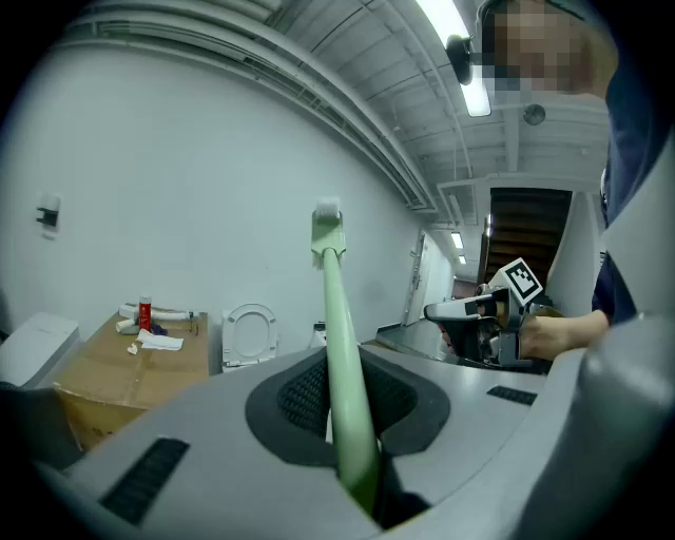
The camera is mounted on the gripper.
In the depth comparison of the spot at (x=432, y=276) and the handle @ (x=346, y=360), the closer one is the handle @ (x=346, y=360).
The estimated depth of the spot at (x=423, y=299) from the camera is 3.46 metres.
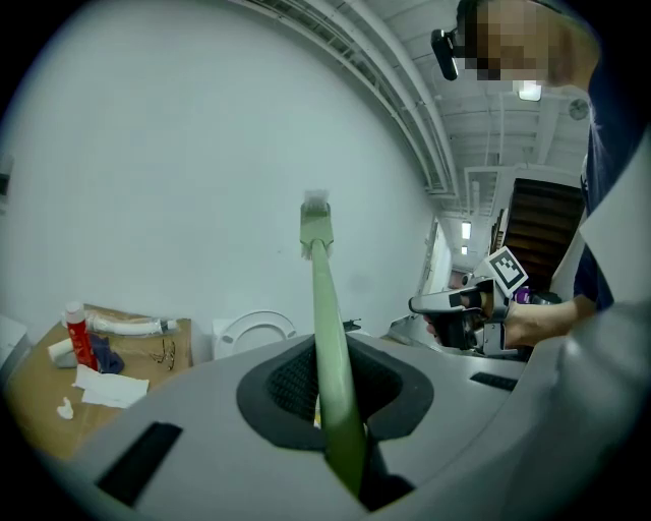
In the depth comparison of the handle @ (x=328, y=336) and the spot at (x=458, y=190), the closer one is the handle @ (x=328, y=336).
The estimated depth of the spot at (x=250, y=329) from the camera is 0.52 metres.
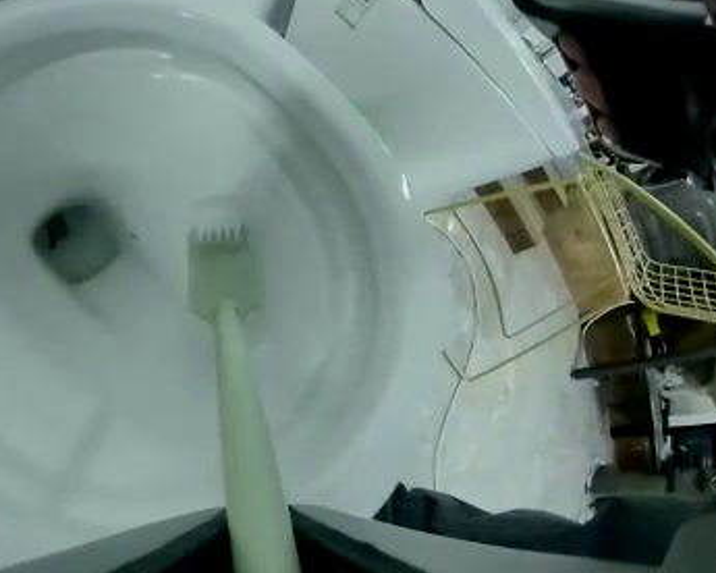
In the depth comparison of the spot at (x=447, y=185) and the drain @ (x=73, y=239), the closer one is the drain @ (x=73, y=239).
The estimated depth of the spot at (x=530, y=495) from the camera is 0.95 metres.
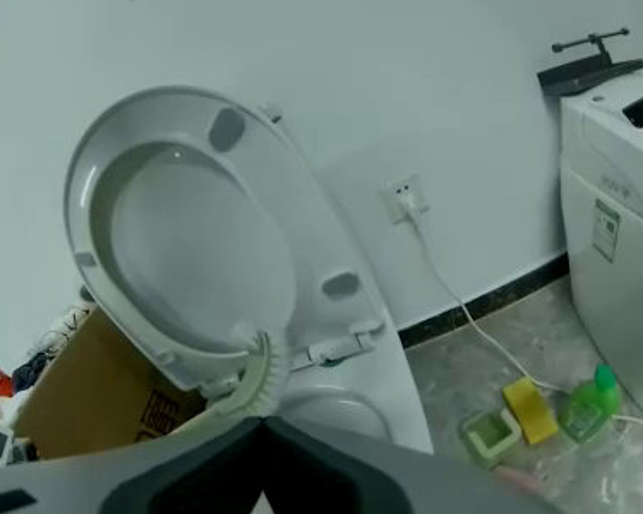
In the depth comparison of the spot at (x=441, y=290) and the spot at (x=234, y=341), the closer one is the spot at (x=234, y=341).
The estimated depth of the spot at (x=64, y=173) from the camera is 0.39 metres.
